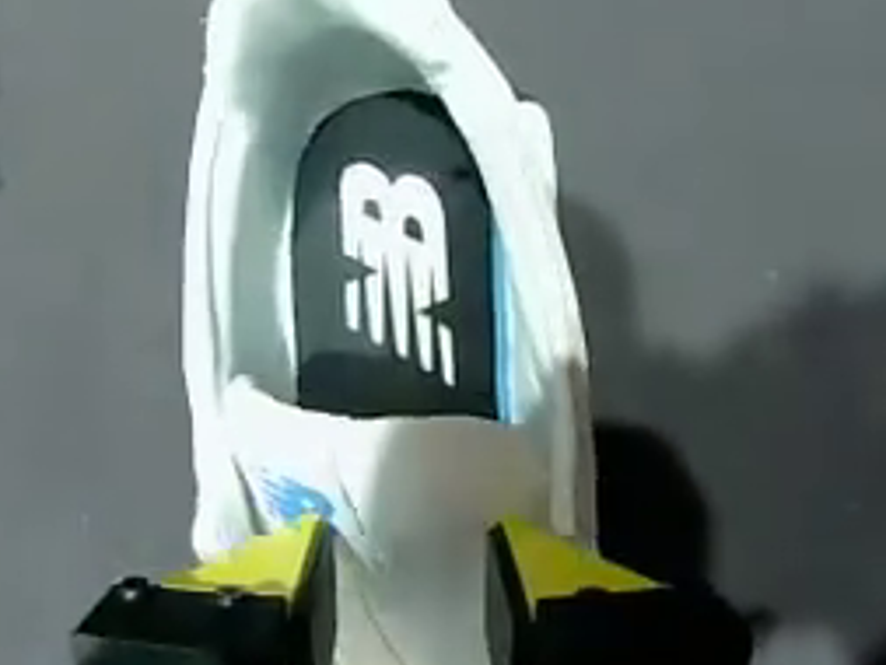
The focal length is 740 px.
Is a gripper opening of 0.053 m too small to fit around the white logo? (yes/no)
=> No.
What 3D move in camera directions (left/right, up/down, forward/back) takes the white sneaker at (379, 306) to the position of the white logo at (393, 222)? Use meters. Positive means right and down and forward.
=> +0.004, -0.022, +0.002
